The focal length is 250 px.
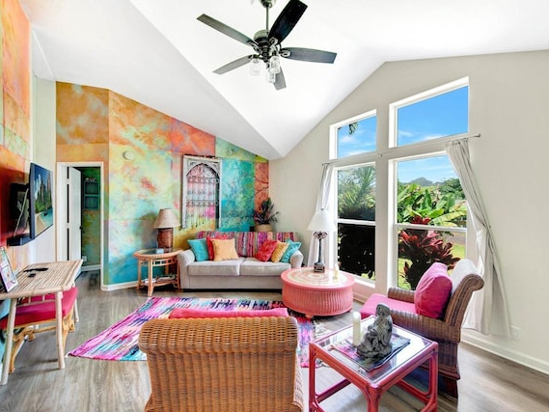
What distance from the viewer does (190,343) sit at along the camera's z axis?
1091 millimetres

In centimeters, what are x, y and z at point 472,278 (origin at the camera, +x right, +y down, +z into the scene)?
(142, 52, 177)

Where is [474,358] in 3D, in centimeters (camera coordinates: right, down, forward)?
(179, 137, 222)

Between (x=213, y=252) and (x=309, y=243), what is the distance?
5.48 feet

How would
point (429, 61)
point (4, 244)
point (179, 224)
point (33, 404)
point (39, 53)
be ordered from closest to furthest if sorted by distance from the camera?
point (33, 404) < point (4, 244) < point (429, 61) < point (39, 53) < point (179, 224)

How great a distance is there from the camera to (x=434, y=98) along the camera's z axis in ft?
9.32

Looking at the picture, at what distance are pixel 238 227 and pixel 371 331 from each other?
3981mm

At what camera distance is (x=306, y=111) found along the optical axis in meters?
3.94

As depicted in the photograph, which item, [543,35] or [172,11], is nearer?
[543,35]

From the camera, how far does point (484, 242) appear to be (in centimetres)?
229

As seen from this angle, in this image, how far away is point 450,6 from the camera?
73.8 inches

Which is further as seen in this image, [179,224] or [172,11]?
[179,224]

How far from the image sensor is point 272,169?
5.48m

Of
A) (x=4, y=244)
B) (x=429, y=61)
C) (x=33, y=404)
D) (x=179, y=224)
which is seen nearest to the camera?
(x=33, y=404)

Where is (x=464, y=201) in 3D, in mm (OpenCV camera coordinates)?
(1993, -50, 2593)

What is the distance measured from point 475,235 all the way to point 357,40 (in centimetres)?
239

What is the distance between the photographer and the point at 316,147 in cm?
438

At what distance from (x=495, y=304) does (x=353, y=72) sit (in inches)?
119

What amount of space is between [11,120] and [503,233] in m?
4.64

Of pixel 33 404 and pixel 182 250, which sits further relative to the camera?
pixel 182 250

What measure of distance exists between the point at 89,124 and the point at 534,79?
5.52 m

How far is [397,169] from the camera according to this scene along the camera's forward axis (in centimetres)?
324

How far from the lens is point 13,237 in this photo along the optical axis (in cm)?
228
